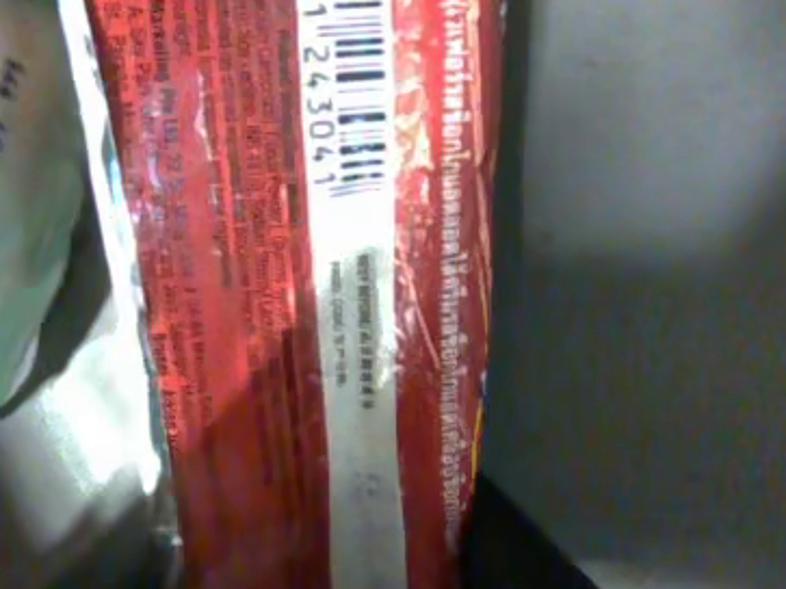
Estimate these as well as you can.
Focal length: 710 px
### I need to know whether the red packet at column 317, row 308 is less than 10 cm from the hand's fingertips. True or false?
true

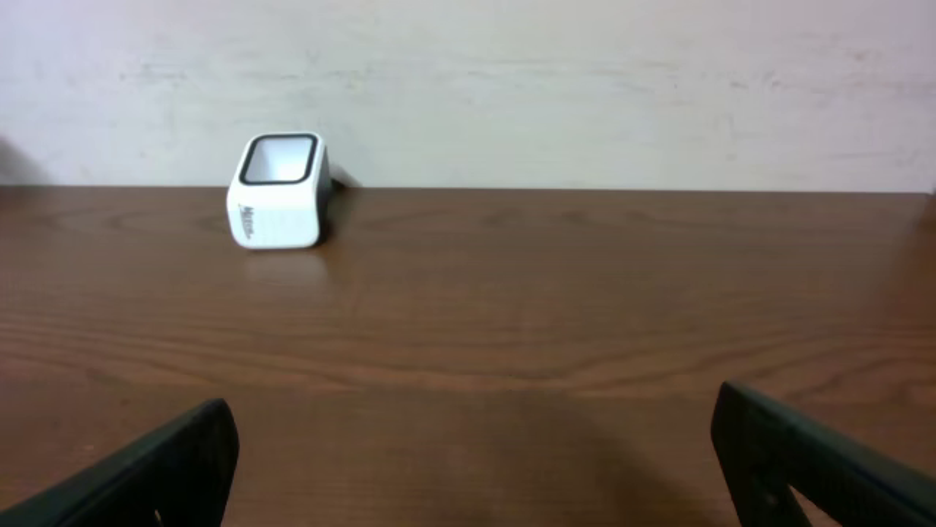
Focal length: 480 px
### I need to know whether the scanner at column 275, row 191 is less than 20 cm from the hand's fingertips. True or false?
false

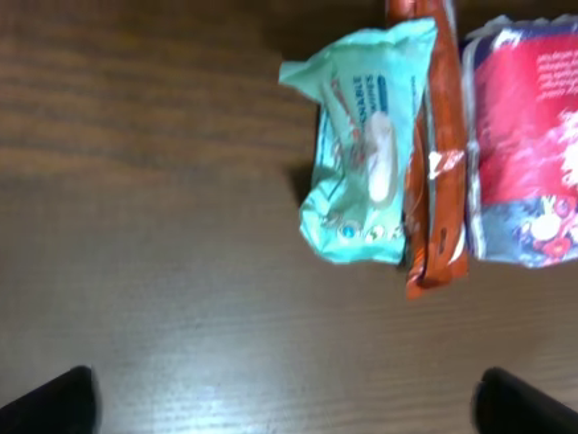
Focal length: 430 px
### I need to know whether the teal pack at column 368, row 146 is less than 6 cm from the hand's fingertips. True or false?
false

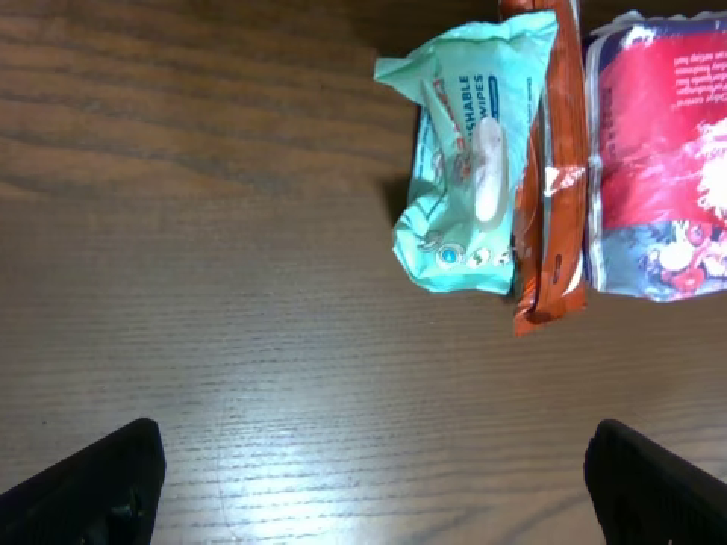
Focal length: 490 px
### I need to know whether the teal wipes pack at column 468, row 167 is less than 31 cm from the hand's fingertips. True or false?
true

